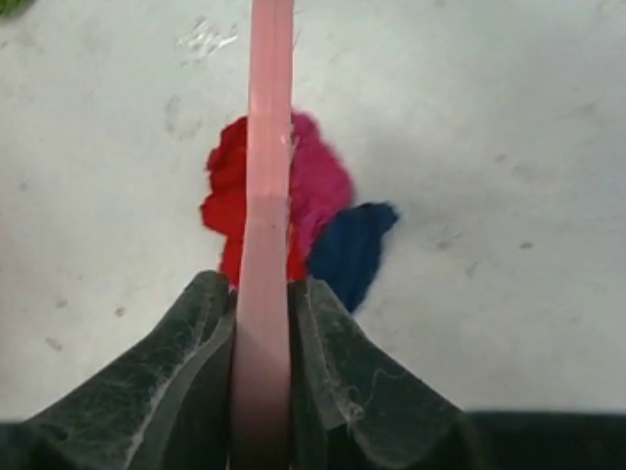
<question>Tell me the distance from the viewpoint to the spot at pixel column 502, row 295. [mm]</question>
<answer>395 millimeters</answer>
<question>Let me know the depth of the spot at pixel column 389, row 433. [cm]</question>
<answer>7.4 centimeters</answer>
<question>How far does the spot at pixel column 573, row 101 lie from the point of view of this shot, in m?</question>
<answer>0.389 meters</answer>
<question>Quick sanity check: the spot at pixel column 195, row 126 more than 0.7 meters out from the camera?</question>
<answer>no</answer>
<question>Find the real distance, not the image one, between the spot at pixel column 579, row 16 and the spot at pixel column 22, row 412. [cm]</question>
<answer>37.3 centimeters</answer>
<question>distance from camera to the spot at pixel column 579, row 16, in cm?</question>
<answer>38.8 centimeters</answer>
